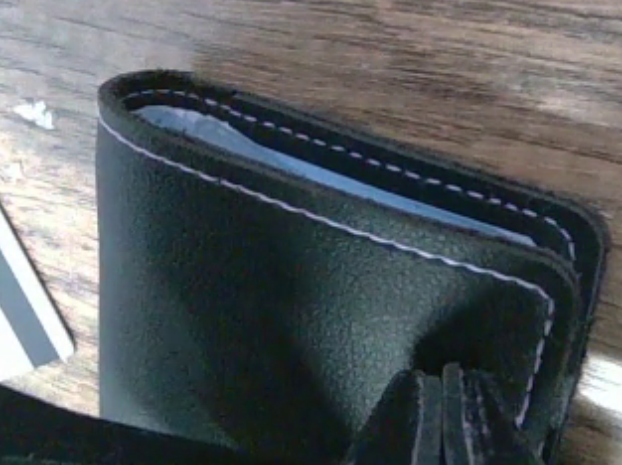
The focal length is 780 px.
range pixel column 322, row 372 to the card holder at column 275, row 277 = 1.4 cm.
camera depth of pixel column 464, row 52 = 9.4 cm.
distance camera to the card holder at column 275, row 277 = 10.2 cm.
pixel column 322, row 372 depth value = 10.5 cm.
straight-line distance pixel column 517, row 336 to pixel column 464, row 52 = 3.5 cm.
